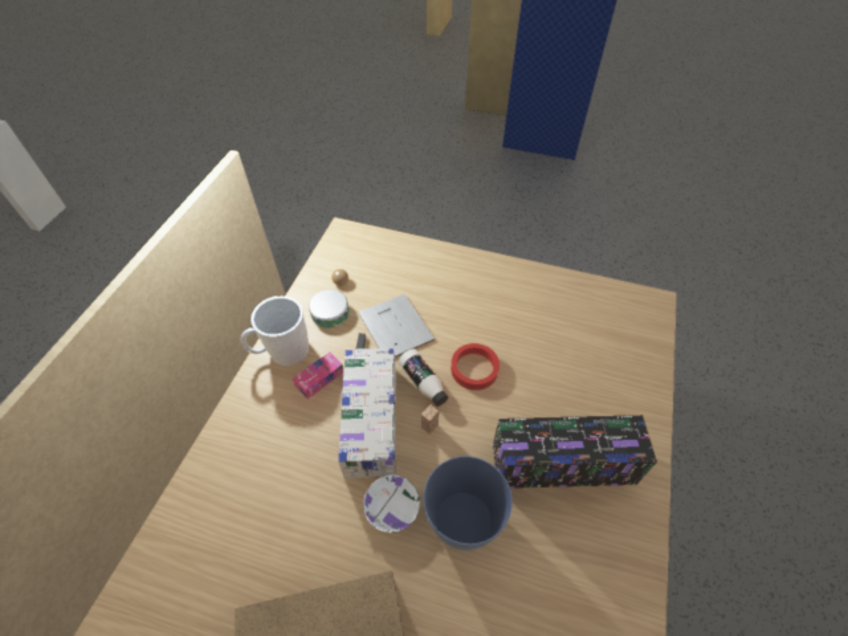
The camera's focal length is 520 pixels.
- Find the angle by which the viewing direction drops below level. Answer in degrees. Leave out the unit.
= 52
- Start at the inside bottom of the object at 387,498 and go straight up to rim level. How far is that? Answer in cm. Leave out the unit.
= 3
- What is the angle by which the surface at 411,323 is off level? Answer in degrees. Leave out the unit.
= 0
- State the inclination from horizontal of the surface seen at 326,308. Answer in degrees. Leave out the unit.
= 0
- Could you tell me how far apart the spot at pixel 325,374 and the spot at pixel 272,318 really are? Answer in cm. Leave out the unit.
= 17
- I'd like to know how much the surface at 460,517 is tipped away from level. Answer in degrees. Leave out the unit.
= 0
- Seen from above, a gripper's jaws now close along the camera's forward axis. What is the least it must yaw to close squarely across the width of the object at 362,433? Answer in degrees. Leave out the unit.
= 88
